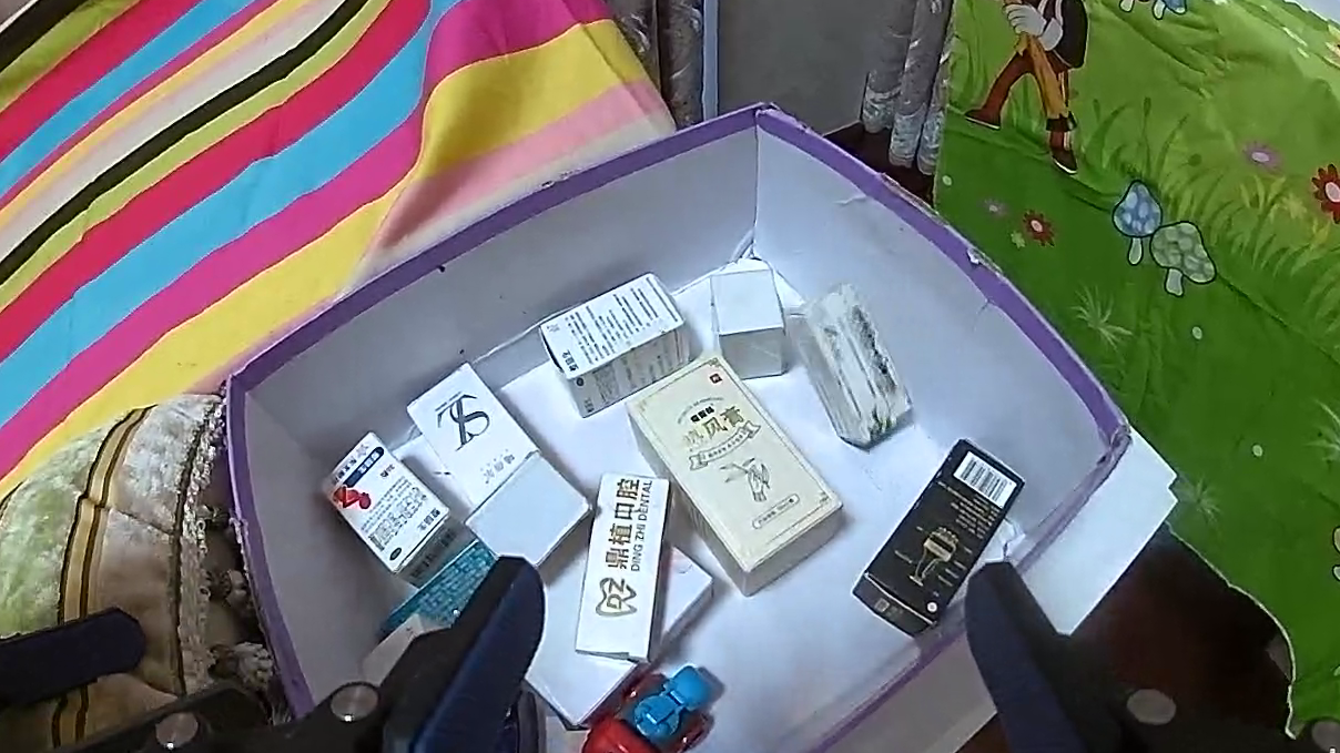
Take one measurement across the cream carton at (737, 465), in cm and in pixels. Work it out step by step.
True span: about 5.2 cm
Edge pixels: (684, 500), (786, 433)
Span in pixels = sqrt((786 - 684)^2 + (500 - 433)^2) = 122 px
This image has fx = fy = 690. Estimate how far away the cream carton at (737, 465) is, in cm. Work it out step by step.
Depth = focal length * true span / span in pixels = 690 * 5.2 / 122 = 29.4 cm
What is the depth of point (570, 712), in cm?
24.4
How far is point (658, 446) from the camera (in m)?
0.290
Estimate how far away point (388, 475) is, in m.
0.285
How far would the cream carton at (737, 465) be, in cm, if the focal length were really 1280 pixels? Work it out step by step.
Depth = focal length * true span / span in pixels = 1280 * 5.2 / 122 = 54.6 cm
